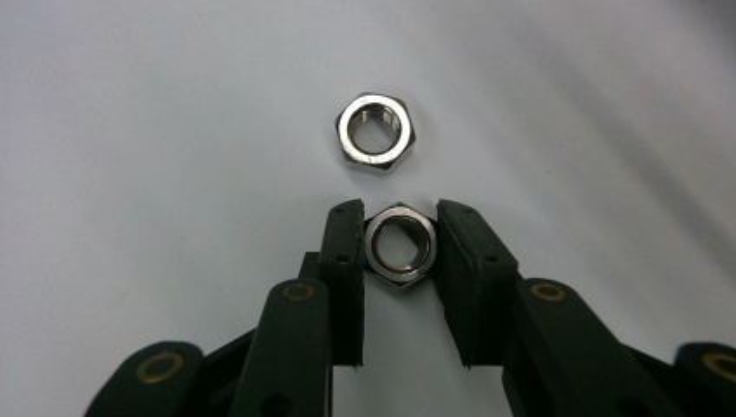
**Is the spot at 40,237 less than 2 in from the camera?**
No.

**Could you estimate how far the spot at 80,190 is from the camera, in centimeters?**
12

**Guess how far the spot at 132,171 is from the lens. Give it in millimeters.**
119

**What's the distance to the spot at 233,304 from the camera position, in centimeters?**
11

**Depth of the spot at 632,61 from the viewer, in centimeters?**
12

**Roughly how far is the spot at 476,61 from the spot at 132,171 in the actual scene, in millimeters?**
114

